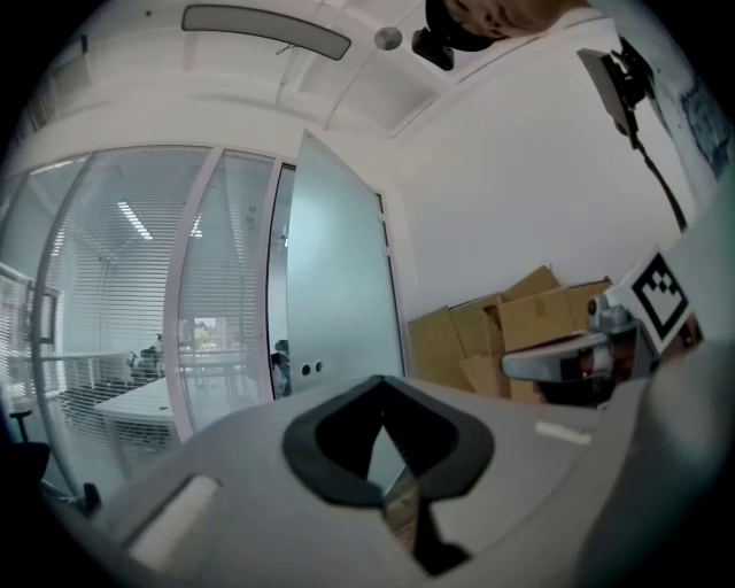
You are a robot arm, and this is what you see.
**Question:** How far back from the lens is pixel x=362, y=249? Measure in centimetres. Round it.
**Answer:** Measured from the camera, pixel x=362, y=249 is 109 centimetres away.

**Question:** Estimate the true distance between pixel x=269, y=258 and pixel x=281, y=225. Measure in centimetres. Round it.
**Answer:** The straight-line distance between pixel x=269, y=258 and pixel x=281, y=225 is 23 centimetres.

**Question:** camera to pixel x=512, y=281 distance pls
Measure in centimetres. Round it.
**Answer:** Pixel x=512, y=281 has a depth from the camera of 84 centimetres.

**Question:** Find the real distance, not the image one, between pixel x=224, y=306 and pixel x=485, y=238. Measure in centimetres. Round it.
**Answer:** Between pixel x=224, y=306 and pixel x=485, y=238, the distance is 152 centimetres.

